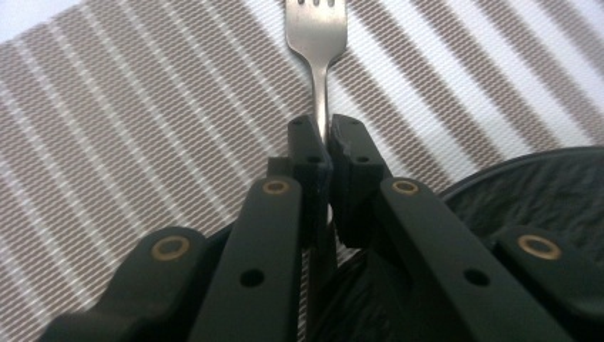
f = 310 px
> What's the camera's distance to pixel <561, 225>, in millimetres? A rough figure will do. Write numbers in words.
ninety-five millimetres
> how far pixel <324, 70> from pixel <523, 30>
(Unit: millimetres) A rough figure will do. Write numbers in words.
eighty-six millimetres
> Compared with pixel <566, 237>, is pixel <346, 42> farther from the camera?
yes
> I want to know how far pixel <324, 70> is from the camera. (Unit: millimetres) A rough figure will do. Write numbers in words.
one hundred fifteen millimetres
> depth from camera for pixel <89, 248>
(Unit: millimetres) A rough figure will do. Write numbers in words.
one hundred one millimetres
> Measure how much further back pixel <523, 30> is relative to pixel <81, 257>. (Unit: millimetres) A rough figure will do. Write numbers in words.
twenty-six millimetres
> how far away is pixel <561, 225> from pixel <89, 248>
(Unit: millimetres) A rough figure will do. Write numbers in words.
one hundred fifty-one millimetres
